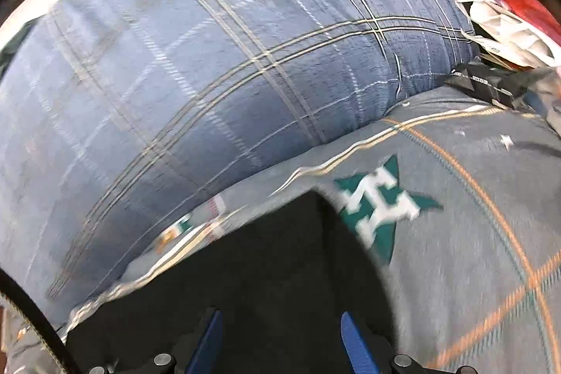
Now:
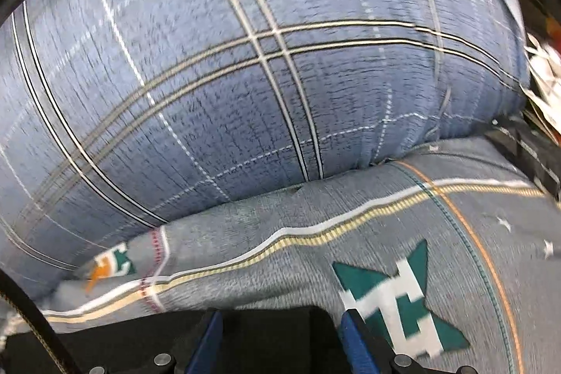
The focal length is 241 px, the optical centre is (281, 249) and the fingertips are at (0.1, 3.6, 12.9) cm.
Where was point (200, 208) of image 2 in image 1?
[245, 176]
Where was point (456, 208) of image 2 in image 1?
[419, 133]
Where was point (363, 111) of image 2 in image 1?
[336, 88]
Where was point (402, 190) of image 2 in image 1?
[379, 133]
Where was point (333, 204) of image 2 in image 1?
[333, 152]
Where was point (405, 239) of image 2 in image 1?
[381, 157]
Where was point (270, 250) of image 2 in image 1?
[291, 181]
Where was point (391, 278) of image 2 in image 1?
[372, 177]
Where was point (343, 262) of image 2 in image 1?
[340, 178]
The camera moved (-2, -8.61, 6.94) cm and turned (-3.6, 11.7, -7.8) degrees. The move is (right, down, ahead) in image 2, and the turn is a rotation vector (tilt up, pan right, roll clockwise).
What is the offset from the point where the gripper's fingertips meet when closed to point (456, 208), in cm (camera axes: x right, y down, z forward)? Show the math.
Same point in image 1: (419, 133)
Lens distortion: large, but it has little effect on this depth
Corrected for the turn = (419, 133) rotated by (3.6, -11.7, 7.8) degrees = (377, 141)
Shift in x = 377 - 456 = -79 px
Pixels from centre = 377 - 281 = 96 px
Depth = (focal length * move right - pixels from centre * move ahead) / shift = (241 * (-2) - 96 * 6.94) / (-79) = (-482 - 666.24) / (-79) = -1148.24 / (-79) = 14.5 cm
Right of the camera ~ 13.3 cm
Down from the camera ~ -3.1 cm
From the fingertips = (right, down, depth) - fingertips = (13.3, -3.1, 14.5) - (0.1, 3.6, 12.9) = (13.2, -6.7, 1.6) cm
Is that point where the fingertips would close? no
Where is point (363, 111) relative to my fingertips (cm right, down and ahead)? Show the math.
Same point in image 1: (336, 88)
Lens distortion: too large to triangulate
Depth ~ 16.2 cm
Right of the camera ~ 6.6 cm
Down from the camera ~ -11.1 cm
From the fingertips = (right, down, depth) - fingertips = (6.6, -11.1, 16.2) - (0.1, 3.6, 12.9) = (6.5, -14.7, 3.3) cm
Is that point where the fingertips would close? no
